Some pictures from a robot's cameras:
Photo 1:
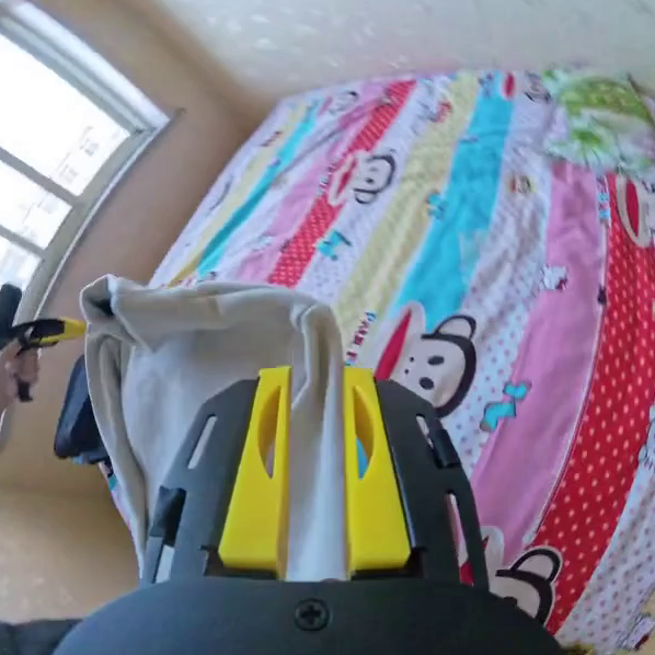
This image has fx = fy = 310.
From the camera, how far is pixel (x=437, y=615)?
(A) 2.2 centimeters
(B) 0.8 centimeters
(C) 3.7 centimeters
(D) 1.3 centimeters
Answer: (C)
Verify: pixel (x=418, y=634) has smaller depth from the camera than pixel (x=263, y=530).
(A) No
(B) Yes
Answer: (B)
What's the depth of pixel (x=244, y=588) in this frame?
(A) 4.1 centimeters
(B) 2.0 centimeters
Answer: (A)
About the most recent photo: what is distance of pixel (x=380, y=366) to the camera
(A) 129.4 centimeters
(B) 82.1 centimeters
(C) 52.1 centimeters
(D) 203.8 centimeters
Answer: (C)
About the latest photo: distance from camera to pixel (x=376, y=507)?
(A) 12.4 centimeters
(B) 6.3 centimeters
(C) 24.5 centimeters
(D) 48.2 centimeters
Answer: (B)
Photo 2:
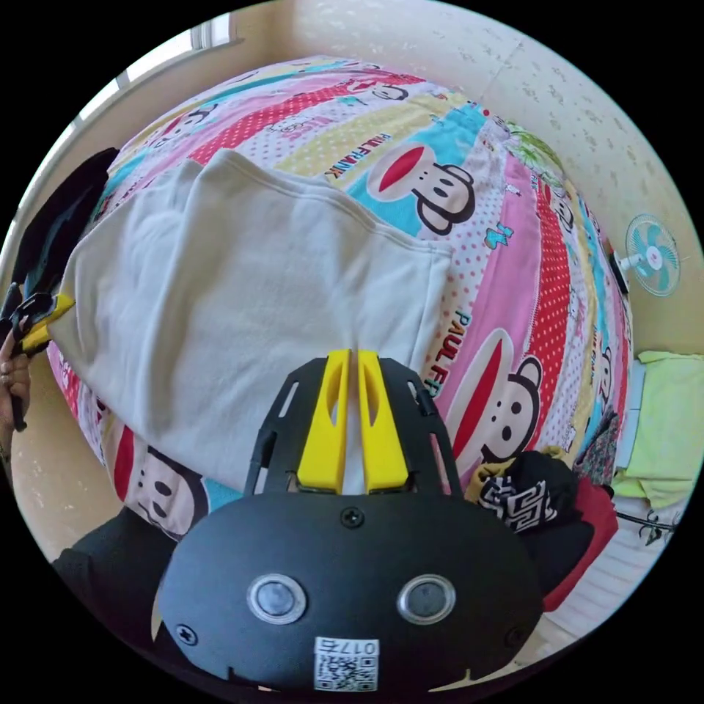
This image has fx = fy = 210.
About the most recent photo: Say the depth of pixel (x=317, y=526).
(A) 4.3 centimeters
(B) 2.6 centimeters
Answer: (A)
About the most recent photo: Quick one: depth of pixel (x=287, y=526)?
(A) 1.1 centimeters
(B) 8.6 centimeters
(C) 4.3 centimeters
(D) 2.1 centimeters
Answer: (C)
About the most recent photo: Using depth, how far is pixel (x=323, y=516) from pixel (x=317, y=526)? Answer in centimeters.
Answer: 0.3 centimeters
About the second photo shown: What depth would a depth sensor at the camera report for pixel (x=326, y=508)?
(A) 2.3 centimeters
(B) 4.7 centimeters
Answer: (B)
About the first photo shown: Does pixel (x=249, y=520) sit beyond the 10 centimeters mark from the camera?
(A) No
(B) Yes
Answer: (A)
